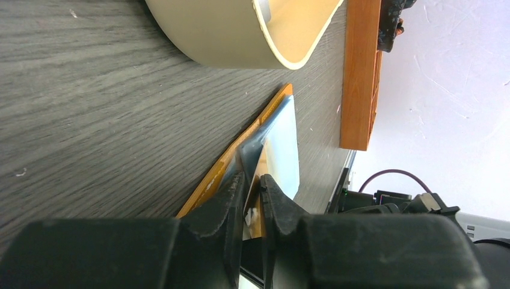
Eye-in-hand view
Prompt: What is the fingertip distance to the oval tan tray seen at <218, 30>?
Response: 9.0 cm

